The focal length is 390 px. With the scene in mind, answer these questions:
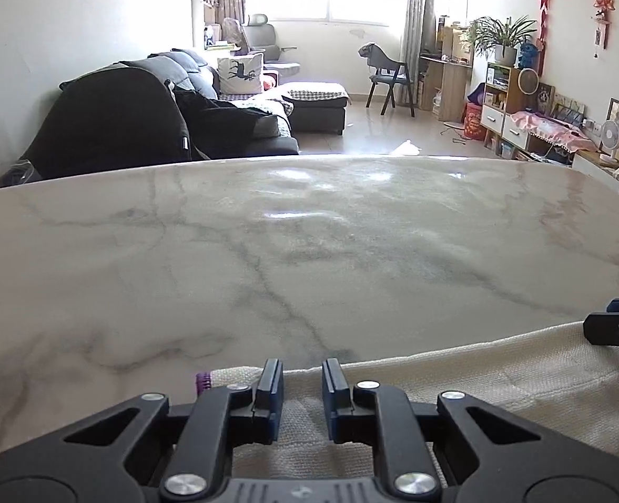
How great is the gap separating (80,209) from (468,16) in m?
4.724

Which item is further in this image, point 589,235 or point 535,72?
point 535,72

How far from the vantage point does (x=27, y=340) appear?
183mm

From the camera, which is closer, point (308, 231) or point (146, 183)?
point (308, 231)

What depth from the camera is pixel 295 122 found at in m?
3.142

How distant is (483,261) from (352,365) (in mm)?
147

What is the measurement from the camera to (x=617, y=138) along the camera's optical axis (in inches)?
72.63

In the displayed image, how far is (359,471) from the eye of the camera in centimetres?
12.7

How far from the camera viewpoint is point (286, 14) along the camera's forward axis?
410.5 cm

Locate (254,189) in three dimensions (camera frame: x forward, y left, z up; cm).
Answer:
(36.2, 5.1, 5.8)

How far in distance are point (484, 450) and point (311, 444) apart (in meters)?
0.088

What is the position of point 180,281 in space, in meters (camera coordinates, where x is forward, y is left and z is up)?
(0.238, 0.081, -0.019)

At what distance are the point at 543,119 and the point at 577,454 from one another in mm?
3181

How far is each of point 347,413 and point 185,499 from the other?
5.1 centimetres

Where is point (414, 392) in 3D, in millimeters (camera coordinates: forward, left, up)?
(160, -47, -61)

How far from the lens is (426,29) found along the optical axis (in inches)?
165.62

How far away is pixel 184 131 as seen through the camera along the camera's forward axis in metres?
0.903

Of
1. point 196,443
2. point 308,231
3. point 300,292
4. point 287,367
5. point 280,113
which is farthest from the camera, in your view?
point 280,113

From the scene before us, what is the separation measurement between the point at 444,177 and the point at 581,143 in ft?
8.176

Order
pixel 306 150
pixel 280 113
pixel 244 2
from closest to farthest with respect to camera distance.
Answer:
1. pixel 280 113
2. pixel 306 150
3. pixel 244 2

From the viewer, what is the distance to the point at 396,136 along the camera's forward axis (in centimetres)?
335.9

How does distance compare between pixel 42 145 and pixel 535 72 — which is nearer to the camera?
pixel 42 145

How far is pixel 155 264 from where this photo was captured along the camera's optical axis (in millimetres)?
254
